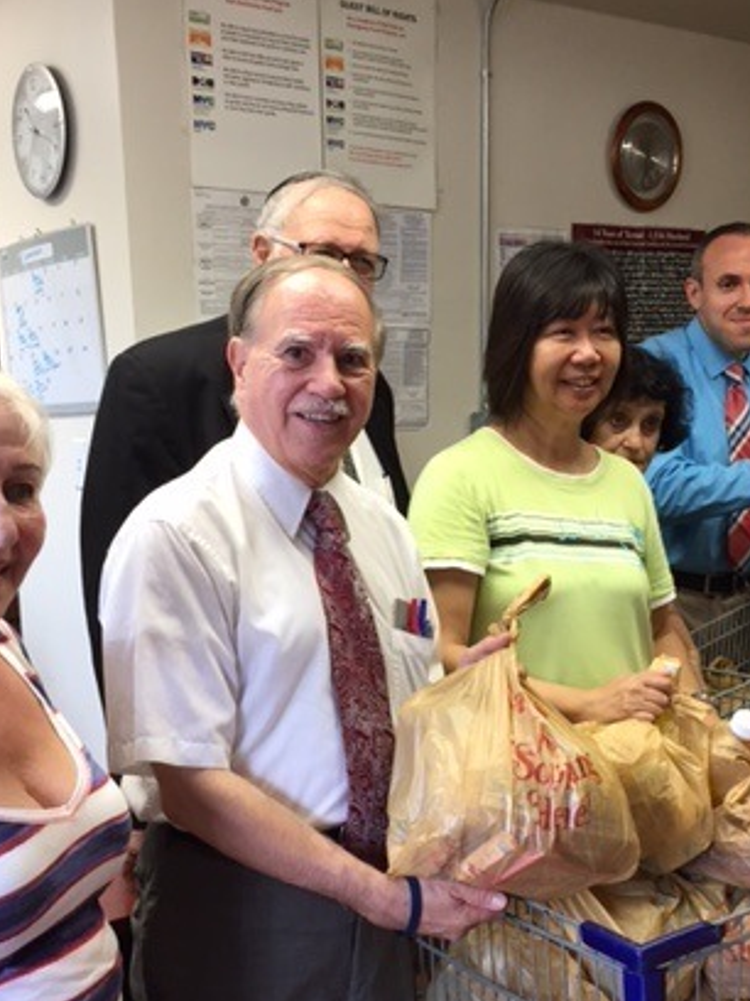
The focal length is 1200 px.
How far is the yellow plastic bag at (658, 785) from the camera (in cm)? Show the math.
Endpoints: (676, 697), (676, 872)
Real size ≈ 18.5 cm
Size in the image = 872 - 697 = 175 px
Distance from the camera = focal length × real size / size in the image = 1200 × 18.5 / 175 = 126.9 cm
